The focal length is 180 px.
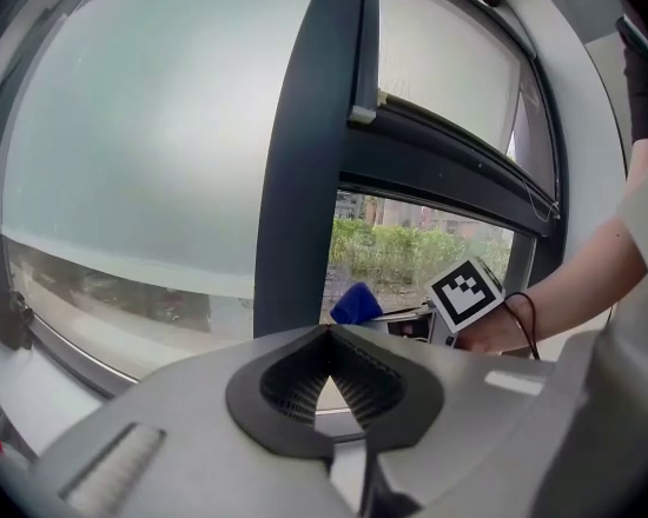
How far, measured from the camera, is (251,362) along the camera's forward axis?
69 mm

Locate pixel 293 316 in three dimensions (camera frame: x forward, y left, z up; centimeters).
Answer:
(19.9, 3.4, -6.5)

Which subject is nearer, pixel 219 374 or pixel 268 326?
pixel 219 374

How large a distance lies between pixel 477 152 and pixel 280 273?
38.0 centimetres

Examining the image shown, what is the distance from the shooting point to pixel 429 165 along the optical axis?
0.230m

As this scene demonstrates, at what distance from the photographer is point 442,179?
239mm

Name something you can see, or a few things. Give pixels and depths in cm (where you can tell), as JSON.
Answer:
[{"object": "mullion", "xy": [311, 144], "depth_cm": 16.0}, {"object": "frosted pane", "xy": [158, 144]}, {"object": "cloth", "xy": [357, 304], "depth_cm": 26.1}]

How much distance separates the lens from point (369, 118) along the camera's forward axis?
188mm

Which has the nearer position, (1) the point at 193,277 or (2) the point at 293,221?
(2) the point at 293,221

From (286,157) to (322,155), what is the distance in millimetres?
36

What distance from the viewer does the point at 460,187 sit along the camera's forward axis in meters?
0.248

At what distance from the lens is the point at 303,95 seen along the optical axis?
5.69 inches

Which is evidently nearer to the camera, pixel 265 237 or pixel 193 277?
pixel 265 237

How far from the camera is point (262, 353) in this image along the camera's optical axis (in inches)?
3.02

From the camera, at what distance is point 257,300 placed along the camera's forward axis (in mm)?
190

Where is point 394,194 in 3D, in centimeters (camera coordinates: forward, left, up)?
(29.7, -12.8, 11.6)

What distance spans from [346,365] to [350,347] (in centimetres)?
1.4

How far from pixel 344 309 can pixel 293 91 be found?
11.20 inches
